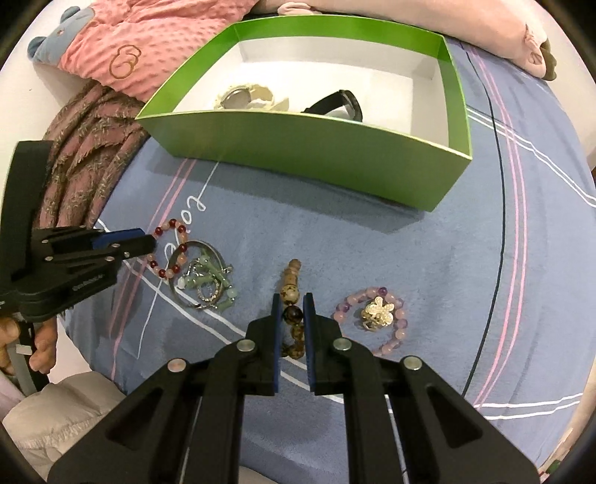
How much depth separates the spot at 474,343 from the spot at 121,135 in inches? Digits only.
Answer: 3.8
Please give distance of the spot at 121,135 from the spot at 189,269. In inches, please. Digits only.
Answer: 9.1
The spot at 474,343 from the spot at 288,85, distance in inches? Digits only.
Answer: 12.6
